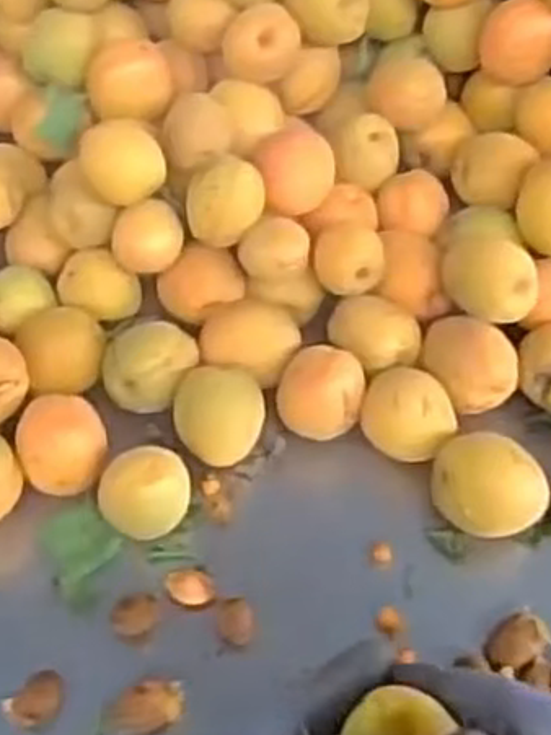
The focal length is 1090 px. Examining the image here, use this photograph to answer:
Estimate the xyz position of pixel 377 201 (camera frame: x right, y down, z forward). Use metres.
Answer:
(0.054, -0.089, 0.582)

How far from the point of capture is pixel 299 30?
22.38 inches

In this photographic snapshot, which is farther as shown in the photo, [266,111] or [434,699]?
[266,111]

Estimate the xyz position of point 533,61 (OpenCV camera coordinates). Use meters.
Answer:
(0.132, -0.158, 0.564)

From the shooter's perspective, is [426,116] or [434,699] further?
[426,116]

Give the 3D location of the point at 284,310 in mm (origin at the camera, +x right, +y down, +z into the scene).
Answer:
(4, -28, 537)

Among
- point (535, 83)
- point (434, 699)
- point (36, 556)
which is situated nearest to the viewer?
point (434, 699)

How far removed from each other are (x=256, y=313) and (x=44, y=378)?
0.347 ft

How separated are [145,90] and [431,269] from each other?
0.177m

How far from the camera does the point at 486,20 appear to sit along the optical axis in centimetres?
57.5

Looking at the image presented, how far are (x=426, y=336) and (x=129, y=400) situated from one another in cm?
14.6

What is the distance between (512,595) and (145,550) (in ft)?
0.524

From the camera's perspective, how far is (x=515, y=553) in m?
0.500

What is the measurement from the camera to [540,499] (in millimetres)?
484

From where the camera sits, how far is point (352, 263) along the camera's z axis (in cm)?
52.6

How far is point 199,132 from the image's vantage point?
538 mm

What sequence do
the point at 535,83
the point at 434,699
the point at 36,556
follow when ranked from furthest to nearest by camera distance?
the point at 535,83
the point at 36,556
the point at 434,699

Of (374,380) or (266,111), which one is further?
(266,111)

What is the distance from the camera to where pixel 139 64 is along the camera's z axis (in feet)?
1.852

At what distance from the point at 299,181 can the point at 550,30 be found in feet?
0.489

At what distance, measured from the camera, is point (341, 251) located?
1.739 ft

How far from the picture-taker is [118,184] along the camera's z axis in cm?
52.7

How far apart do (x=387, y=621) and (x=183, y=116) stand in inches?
10.11
